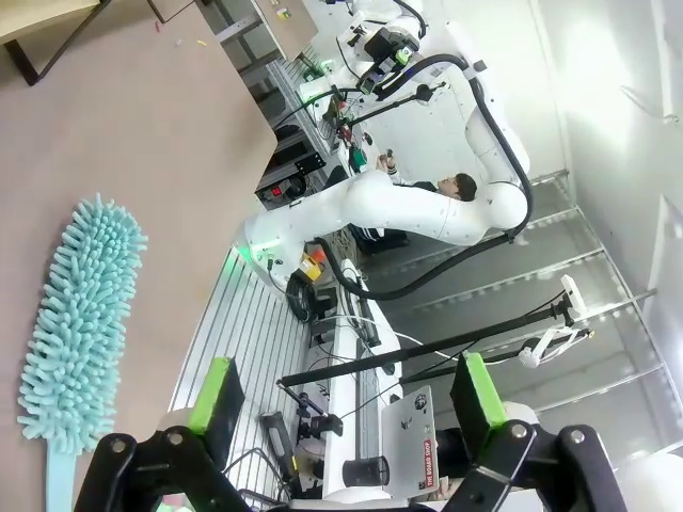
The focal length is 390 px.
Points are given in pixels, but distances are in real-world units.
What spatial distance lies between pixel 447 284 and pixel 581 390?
1.563 metres

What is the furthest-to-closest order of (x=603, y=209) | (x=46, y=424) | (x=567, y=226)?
(x=567, y=226) > (x=603, y=209) > (x=46, y=424)

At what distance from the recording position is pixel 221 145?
29.79 inches

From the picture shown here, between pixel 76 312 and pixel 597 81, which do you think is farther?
pixel 597 81

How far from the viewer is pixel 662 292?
2064 millimetres

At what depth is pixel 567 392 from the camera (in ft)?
7.498

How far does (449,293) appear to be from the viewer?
3364 mm

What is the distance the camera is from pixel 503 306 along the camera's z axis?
3010mm

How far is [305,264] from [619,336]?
8.220 ft

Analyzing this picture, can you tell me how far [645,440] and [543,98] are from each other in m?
3.015

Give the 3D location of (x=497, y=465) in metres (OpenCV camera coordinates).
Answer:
(0.039, 0.051, 0.083)

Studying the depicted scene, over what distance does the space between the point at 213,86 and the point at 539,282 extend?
2.995 metres

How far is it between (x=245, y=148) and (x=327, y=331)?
0.610 m

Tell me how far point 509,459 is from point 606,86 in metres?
3.138

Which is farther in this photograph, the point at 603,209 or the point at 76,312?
the point at 603,209

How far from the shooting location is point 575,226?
10.406 feet

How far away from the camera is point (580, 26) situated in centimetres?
214.0

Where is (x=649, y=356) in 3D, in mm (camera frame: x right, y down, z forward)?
(2179, 671, 2088)

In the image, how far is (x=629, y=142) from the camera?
7.080 ft

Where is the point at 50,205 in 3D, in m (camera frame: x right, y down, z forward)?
(-0.343, -0.067, 0.360)

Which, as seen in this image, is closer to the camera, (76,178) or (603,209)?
(76,178)

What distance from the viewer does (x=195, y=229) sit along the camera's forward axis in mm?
615

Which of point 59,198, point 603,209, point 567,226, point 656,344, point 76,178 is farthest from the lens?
point 567,226
